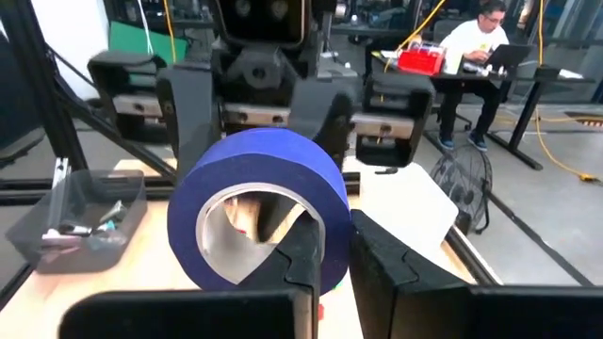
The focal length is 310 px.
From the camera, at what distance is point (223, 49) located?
164 millimetres

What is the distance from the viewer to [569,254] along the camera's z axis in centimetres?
174.2

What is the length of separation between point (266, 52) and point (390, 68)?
2.368m

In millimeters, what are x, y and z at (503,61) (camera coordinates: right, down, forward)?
(1527, -838, 2339)

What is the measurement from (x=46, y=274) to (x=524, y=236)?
225.6 centimetres

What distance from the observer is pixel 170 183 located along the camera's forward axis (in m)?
0.682

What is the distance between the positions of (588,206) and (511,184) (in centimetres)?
48.9

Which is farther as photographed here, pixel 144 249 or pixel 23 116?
pixel 23 116

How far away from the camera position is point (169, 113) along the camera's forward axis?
0.149 meters

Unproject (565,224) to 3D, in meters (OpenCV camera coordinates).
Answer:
(1.700, 0.362, 1.976)

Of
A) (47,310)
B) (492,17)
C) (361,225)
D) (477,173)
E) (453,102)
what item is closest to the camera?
(361,225)

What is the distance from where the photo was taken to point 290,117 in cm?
14.0

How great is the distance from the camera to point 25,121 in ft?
8.852

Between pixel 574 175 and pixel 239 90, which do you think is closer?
pixel 239 90

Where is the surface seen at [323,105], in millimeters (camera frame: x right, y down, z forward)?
(8, -30, 142)

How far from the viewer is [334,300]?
1.532 ft

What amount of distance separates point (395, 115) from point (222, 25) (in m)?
0.103

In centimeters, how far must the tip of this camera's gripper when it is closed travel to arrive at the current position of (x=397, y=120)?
8.2

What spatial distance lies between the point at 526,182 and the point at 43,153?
3982 mm

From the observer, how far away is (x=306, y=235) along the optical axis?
3.26 inches

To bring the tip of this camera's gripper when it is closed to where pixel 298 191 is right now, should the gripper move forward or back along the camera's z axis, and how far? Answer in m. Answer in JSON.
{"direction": "back", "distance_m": 0.018}

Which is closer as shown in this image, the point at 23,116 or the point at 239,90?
the point at 239,90

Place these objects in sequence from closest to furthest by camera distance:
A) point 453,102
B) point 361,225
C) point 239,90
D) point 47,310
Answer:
1. point 361,225
2. point 239,90
3. point 47,310
4. point 453,102

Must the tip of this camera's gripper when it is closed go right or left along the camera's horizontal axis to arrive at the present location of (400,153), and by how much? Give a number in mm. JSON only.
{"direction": "right", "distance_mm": 45}

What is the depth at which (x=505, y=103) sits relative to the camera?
12.874 ft

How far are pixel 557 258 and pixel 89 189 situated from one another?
87.13 inches

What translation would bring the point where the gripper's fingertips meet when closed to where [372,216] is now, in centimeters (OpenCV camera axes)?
(11.9, 7.3, 49.0)
